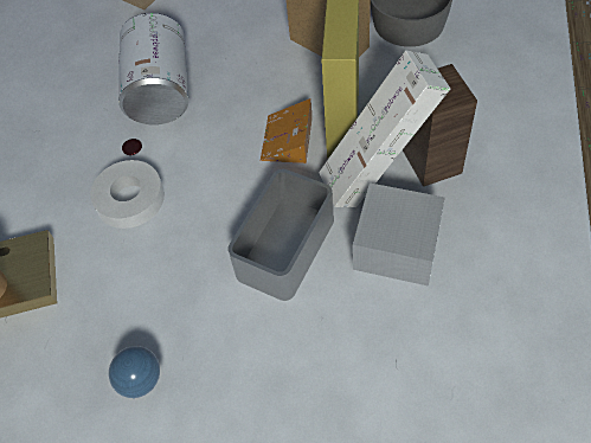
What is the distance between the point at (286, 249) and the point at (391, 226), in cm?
Approximately 10.8 cm.
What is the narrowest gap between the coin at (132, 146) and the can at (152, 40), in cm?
Approximately 1.8 cm.
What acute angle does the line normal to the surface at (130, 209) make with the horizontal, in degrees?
Approximately 89°.
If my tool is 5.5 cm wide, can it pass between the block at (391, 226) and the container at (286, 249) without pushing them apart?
No.
